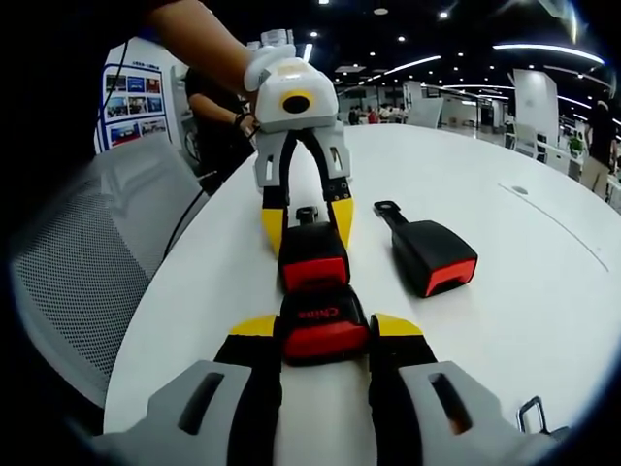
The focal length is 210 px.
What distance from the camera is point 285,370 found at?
101mm

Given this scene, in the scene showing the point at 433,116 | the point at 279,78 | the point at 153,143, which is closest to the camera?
the point at 279,78

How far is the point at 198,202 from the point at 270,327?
37.9 cm

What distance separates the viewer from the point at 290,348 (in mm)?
95

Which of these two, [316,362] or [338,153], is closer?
[316,362]

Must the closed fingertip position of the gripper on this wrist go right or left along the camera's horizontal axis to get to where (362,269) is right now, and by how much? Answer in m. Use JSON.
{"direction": "right", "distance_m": 0.035}

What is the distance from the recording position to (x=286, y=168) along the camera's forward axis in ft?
0.678

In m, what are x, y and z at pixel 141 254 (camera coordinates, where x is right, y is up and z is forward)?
(-0.278, -0.041, 0.234)

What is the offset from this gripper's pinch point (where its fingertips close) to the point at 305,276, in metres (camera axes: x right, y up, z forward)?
(-0.012, 0.029, 0.015)

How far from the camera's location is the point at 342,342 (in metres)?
0.095

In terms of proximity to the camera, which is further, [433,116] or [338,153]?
[433,116]

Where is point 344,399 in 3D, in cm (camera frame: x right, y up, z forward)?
(1.5, -9.1, 8.1)

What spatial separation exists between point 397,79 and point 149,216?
6.920 m

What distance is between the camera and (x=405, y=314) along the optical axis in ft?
0.405

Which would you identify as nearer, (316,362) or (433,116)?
(316,362)

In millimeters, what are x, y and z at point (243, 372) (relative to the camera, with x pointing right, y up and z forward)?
(-26, -50, 55)

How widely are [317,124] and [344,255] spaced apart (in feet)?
0.411

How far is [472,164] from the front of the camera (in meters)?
0.403

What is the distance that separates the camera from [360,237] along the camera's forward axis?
21.2 centimetres

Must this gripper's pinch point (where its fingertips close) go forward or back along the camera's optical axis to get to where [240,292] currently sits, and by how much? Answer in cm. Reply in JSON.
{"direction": "forward", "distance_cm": 3.7}

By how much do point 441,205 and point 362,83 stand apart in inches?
265.63

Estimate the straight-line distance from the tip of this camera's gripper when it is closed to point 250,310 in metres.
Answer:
0.059

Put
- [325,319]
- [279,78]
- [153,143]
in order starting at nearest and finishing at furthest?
[325,319]
[279,78]
[153,143]

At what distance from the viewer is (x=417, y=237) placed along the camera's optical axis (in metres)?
0.151

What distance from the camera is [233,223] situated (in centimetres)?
28.4

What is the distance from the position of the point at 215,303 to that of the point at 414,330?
0.500ft

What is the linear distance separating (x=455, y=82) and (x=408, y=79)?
1.509m
